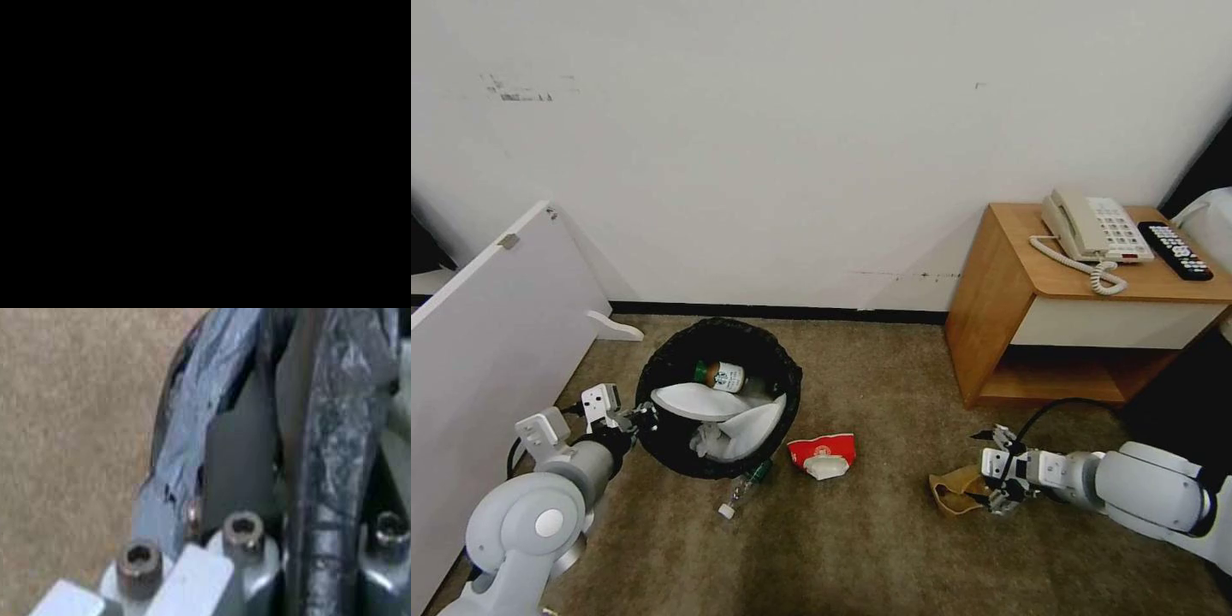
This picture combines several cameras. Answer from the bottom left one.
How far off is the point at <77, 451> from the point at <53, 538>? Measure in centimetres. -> 6.0 centimetres
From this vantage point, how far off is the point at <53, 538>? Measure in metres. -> 0.428 metres
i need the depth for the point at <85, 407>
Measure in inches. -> 18.5 inches
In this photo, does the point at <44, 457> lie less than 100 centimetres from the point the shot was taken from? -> Yes
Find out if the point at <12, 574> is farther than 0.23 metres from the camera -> Yes
